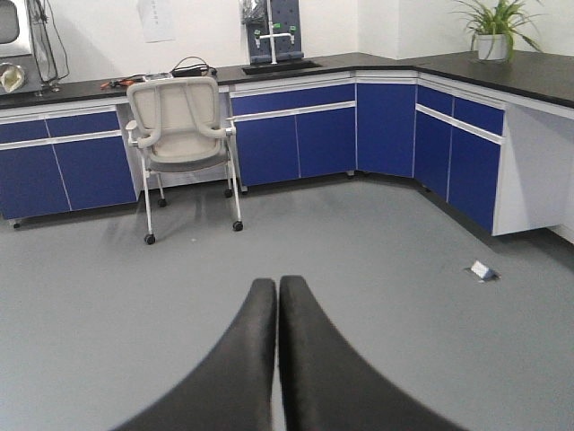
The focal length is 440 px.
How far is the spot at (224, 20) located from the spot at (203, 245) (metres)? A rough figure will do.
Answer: 1.7 metres
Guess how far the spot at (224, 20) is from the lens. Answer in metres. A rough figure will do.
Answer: 3.0 metres
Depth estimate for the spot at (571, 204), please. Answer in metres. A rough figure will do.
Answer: 1.9 metres
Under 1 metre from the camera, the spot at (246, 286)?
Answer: No
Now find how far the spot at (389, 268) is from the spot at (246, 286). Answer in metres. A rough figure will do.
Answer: 0.6 metres
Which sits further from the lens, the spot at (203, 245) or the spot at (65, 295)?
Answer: The spot at (203, 245)
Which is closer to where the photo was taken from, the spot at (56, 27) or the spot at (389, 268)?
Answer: The spot at (389, 268)
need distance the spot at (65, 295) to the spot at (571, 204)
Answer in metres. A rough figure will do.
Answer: 2.2 metres
